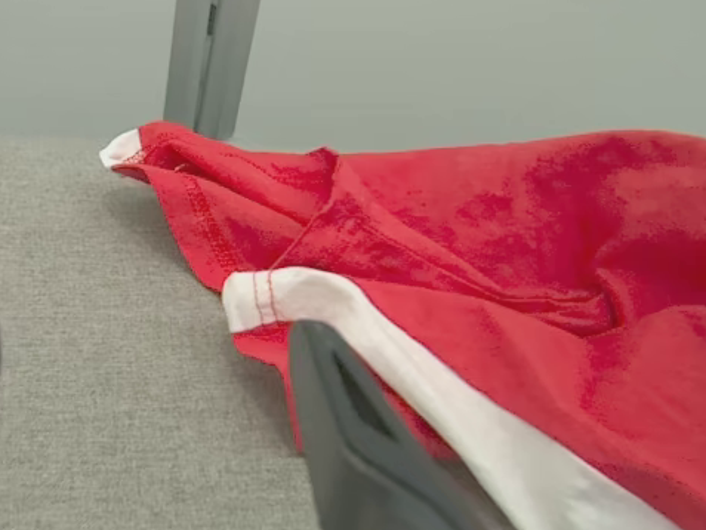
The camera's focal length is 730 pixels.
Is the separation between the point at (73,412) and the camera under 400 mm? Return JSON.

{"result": true}

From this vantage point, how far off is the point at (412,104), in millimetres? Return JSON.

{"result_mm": 782}

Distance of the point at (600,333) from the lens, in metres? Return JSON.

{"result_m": 0.281}

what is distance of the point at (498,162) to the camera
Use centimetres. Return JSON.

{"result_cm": 31.5}

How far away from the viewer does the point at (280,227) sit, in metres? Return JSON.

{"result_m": 0.287}

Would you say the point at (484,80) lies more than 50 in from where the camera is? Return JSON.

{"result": false}

